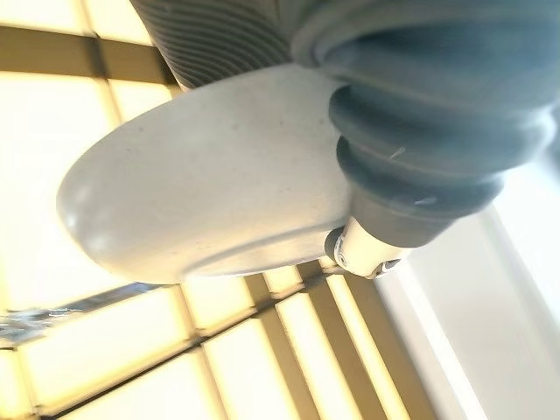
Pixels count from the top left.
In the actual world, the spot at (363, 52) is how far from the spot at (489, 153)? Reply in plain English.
It comes to 5 centimeters.
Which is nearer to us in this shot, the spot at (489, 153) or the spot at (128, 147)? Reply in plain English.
the spot at (489, 153)
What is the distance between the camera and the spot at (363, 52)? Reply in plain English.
Its depth is about 7 centimeters.
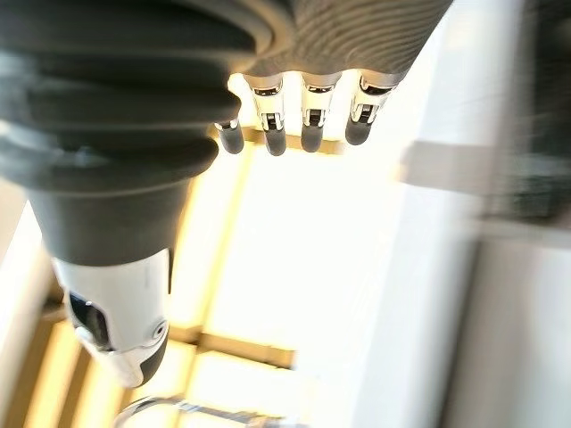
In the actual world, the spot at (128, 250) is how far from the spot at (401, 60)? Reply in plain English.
It comes to 10 centimeters.
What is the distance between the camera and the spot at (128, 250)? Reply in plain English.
Its depth is about 8 centimeters.
